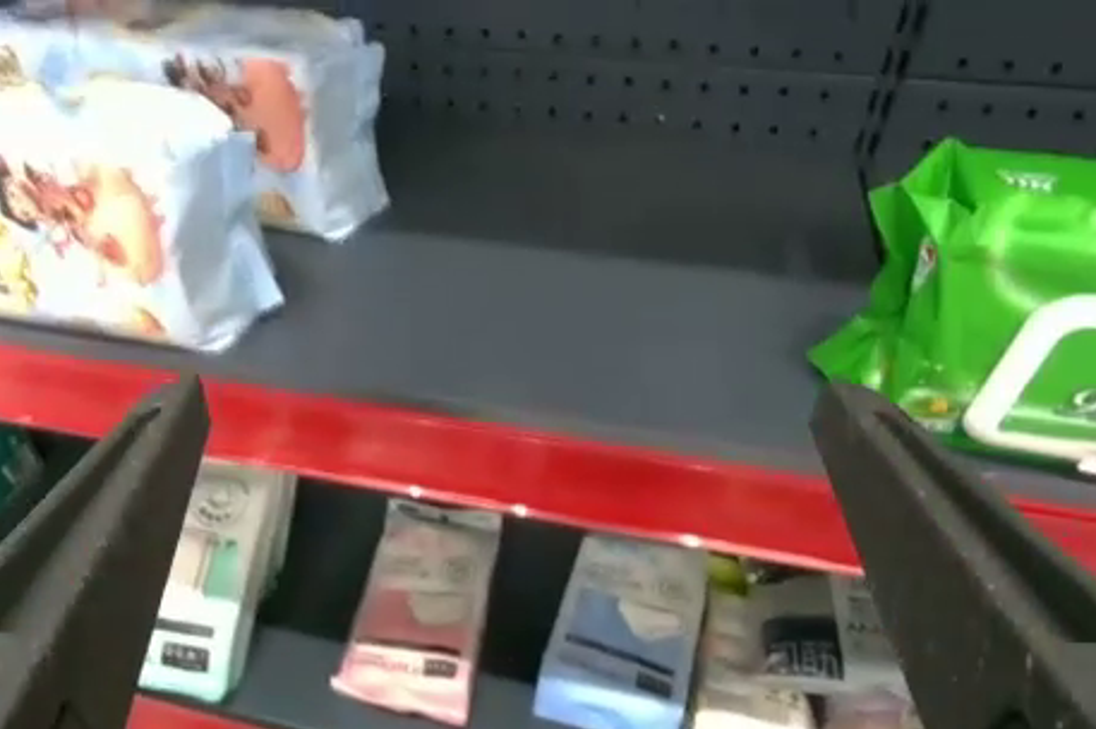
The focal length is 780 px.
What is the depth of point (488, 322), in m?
0.381
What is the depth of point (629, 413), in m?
0.328
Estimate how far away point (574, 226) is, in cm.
45.2
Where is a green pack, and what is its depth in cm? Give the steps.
Position in the image: (1032, 334)
Edge pixels: (1009, 451), (1044, 156)
Apparent size = √((1044 - 1009)² + (451 - 156)²) = 297 px
Physical size ≈ 10.6 cm
Depth = focal length × physical size / apparent size = 780 × 10.6 / 297 = 27.8 cm
